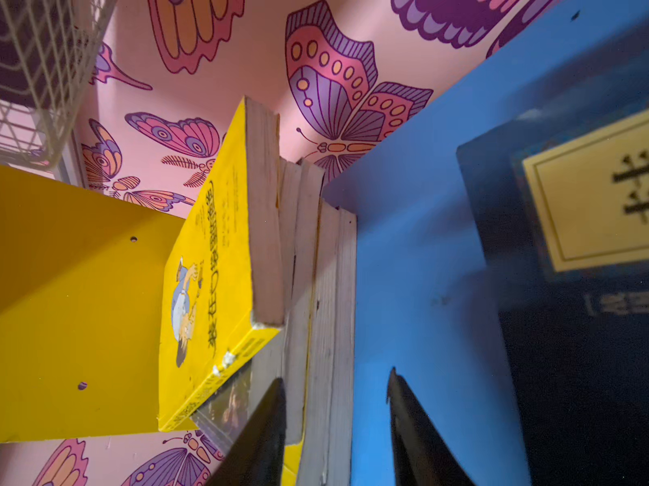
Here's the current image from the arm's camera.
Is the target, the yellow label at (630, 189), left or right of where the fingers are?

Right.

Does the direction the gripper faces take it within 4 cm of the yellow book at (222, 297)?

No.

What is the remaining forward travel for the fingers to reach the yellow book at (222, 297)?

About 4.4 cm.

